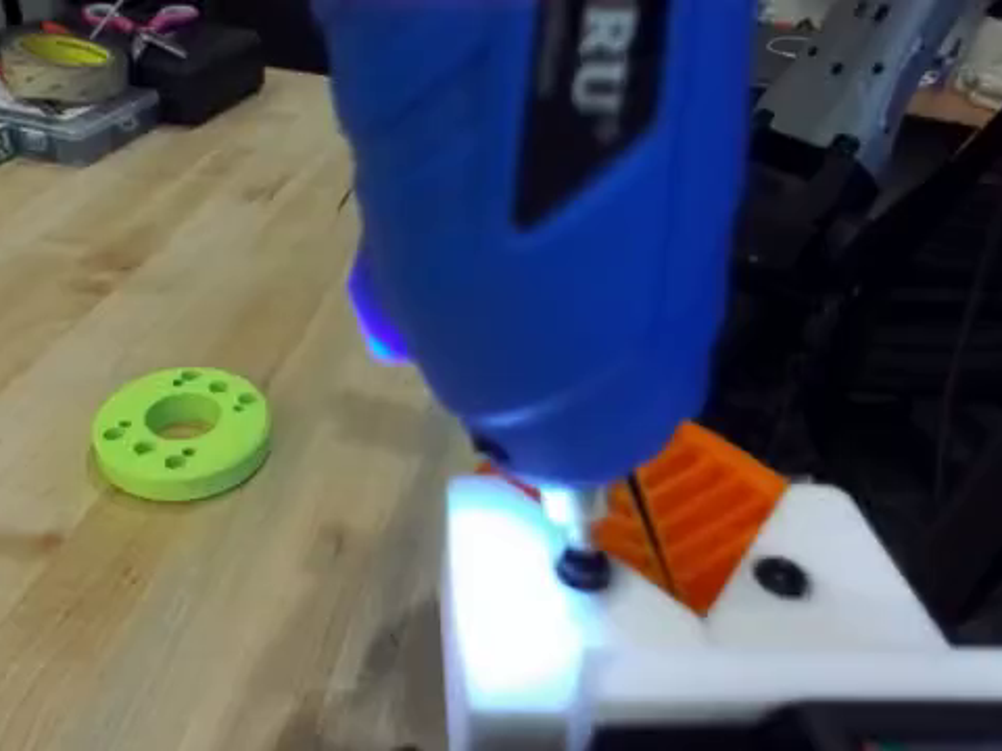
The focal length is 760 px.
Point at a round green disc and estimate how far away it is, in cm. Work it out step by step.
Location: (180, 439)
Edge pixels: (92, 433), (268, 433)
Size in pixels = 268 - 92 = 176 px
Real size ≈ 8.5 cm
Depth = focal length · real size / size in pixels = 760 · 8.5 / 176 = 36.7 cm
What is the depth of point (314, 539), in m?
0.358
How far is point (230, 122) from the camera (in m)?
0.784
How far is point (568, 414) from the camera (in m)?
0.117
